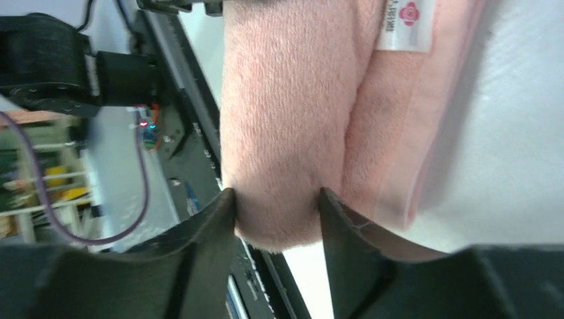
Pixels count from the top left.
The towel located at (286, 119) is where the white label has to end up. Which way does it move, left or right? left
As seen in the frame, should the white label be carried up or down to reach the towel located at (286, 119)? down
